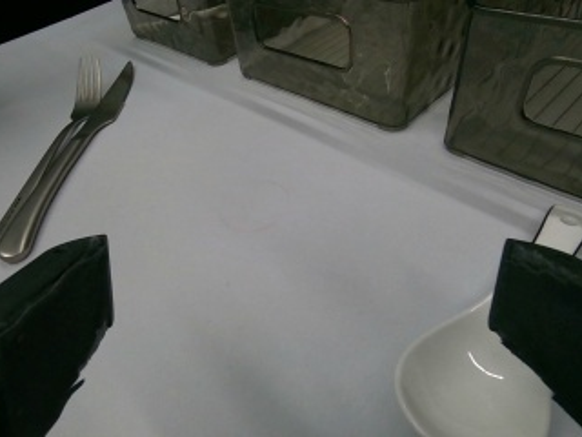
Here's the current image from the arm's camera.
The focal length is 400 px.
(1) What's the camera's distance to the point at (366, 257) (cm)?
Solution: 18.4cm or so.
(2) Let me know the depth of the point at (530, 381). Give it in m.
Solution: The camera is 0.139m from the point at (530, 381).
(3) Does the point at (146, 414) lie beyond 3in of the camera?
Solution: yep
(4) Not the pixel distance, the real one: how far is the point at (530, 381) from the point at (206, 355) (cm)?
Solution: It comes to 11.6cm.
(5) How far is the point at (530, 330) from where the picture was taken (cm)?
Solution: The depth is 8.2cm.
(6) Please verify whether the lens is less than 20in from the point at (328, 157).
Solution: yep
